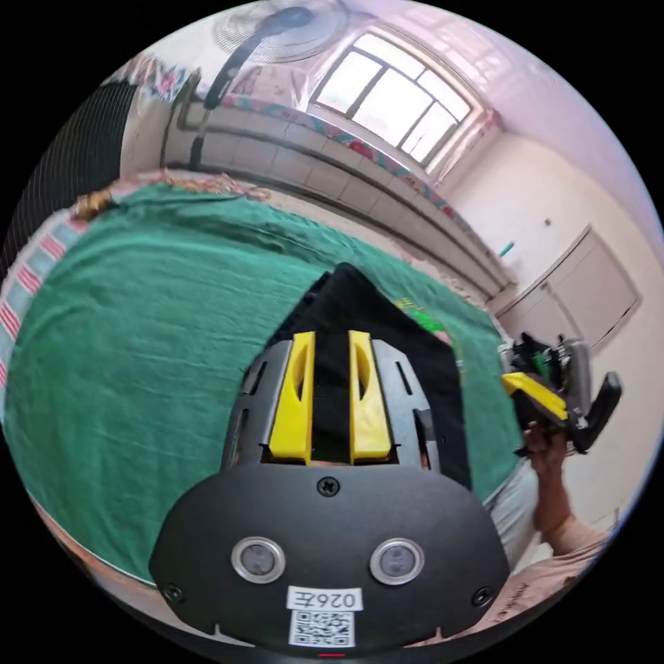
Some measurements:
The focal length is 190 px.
For this image, determine the depth of point x=215, y=406. Report lengths in cm. No need to be exact. Number only.

20

Figure out whether point x=168, y=247 or point x=393, y=235 is nearer the camera.

point x=168, y=247

How much is the distance from point x=393, y=235 to point x=176, y=253 in cm? No need to be exact. Number only.

149

How far back from the lens is point x=250, y=330 in cm? No need to be exact. Number only.

27

